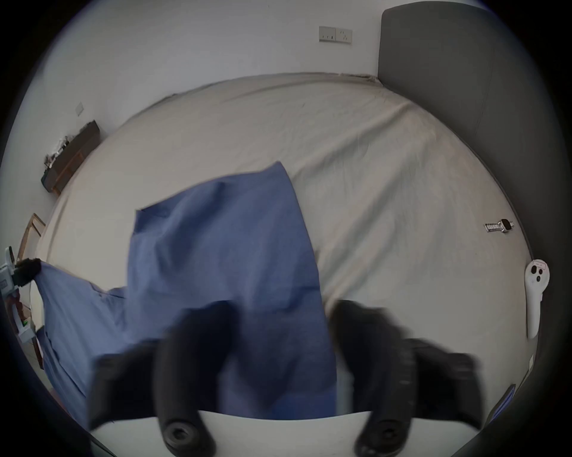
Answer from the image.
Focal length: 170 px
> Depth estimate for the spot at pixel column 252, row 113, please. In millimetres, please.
272 mm.
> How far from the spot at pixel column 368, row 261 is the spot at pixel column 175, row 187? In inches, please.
8.3 in.
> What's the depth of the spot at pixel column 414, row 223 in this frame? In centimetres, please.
12.4 cm.
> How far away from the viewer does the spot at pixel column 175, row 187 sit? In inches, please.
6.6 in.
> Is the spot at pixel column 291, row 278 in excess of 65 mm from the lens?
Yes.
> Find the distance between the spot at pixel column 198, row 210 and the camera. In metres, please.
0.137 m.
